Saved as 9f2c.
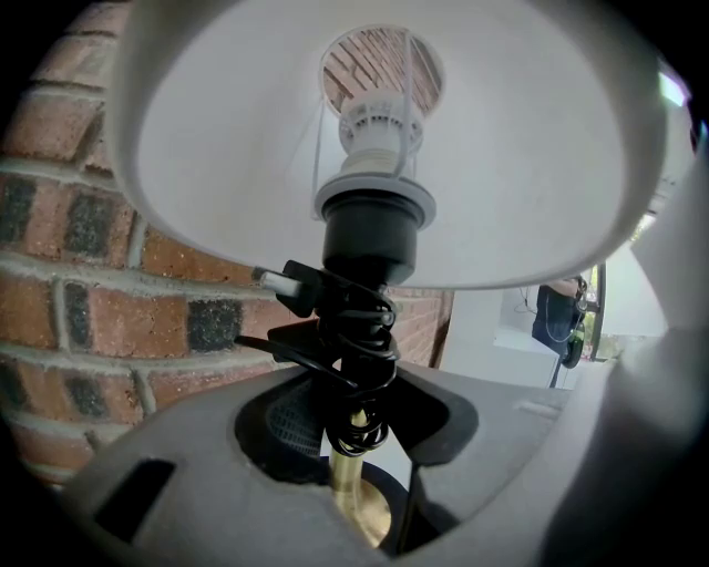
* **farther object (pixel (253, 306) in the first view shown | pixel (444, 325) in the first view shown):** pixel (444, 325) in the first view shown
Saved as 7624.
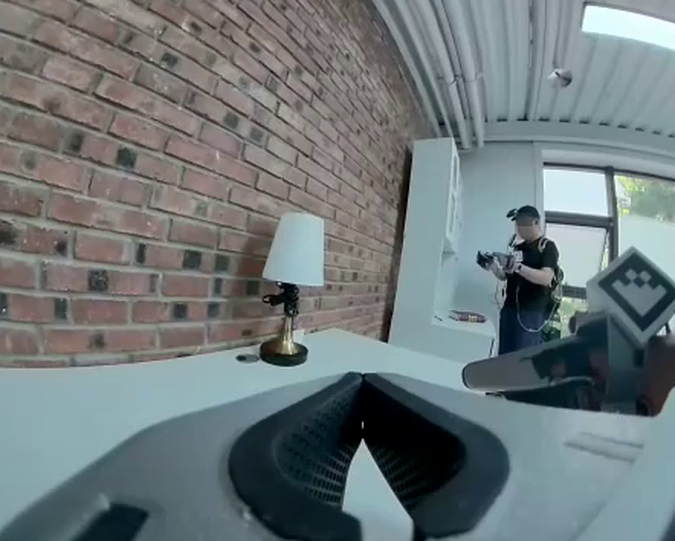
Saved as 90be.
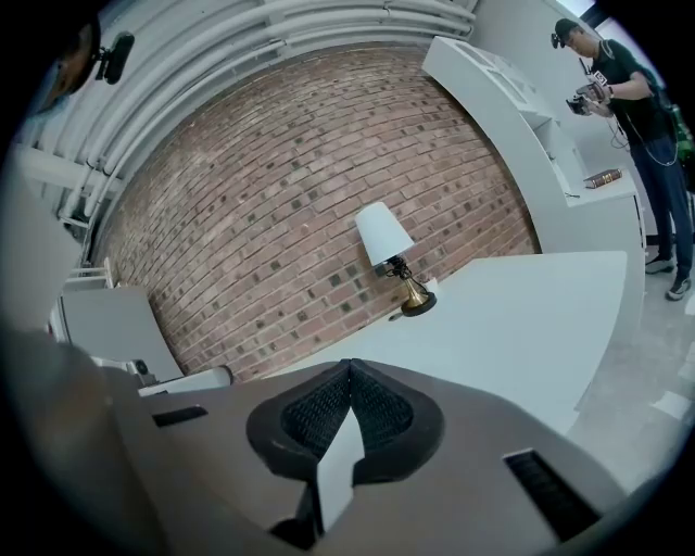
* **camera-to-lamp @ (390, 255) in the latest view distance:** 47.6 cm
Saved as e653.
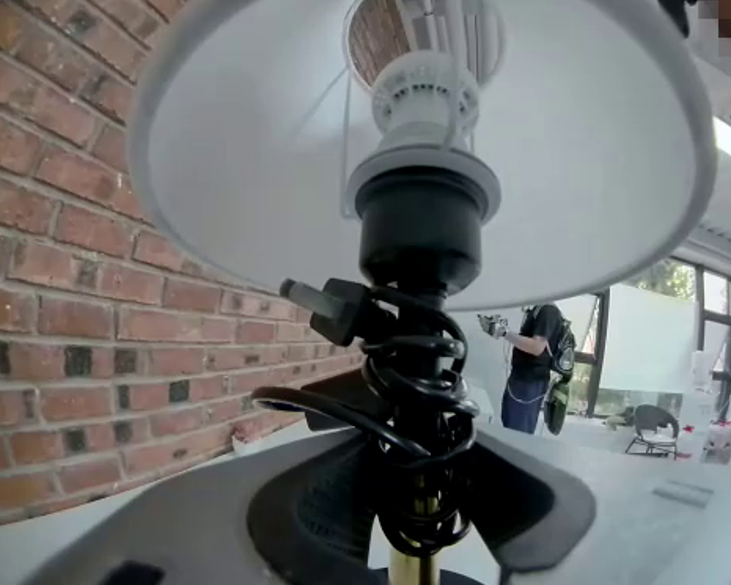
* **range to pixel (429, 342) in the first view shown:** 78.0 cm
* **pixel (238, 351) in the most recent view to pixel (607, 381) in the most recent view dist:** 342.3 cm
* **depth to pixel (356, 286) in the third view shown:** 66.2 cm
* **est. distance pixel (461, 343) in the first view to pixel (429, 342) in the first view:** 18.7 cm
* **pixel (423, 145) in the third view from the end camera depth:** 132.5 cm
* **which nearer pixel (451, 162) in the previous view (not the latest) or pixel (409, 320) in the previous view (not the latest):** pixel (409, 320) in the previous view (not the latest)
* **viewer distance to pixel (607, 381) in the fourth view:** 175.4 cm
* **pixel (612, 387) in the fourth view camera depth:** 171.0 cm
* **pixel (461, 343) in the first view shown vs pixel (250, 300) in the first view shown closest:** pixel (250, 300) in the first view shown
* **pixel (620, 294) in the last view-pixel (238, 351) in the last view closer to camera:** pixel (238, 351) in the last view
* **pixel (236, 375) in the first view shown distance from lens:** 11.8 cm
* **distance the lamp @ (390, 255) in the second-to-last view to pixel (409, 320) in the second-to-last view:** 22.8 cm
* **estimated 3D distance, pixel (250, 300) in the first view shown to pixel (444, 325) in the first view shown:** 115.1 cm
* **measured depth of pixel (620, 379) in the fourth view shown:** 167.9 cm
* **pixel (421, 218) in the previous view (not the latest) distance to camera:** 65.8 cm
